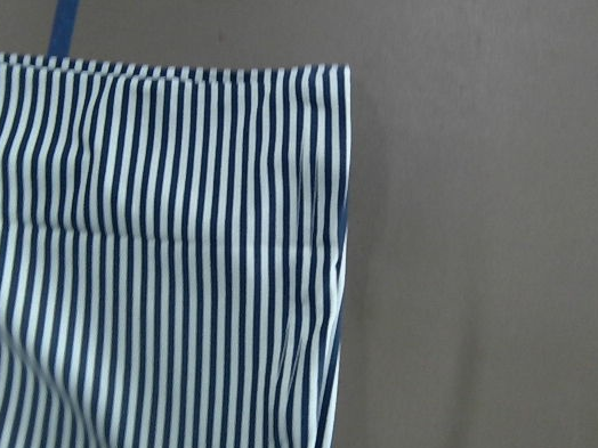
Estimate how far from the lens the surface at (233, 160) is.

24.8 centimetres

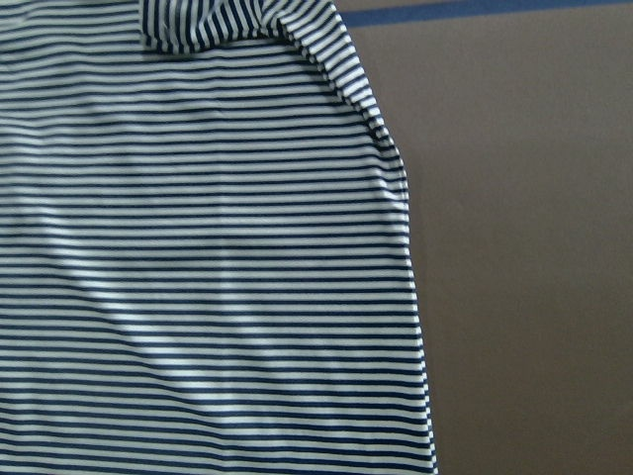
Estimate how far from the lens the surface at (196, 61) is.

26.8 centimetres

